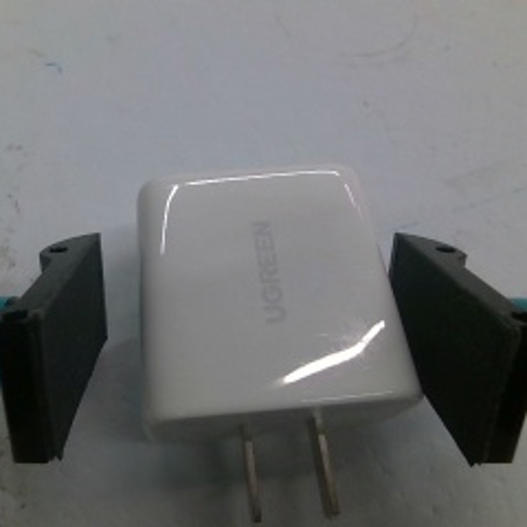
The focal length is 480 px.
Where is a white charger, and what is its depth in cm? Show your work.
Location: (277, 354)
Edge pixels: (144, 351), (402, 337)
Span in pixels = √((402 - 144)² + (351 - 337)²) = 258 px
Actual span ≈ 4.2 cm
Depth = focal length · actual span / span in pixels = 480 · 4.2 / 258 = 7.8 cm
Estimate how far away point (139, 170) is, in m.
0.135
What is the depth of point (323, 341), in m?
0.080
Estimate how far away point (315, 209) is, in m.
0.094
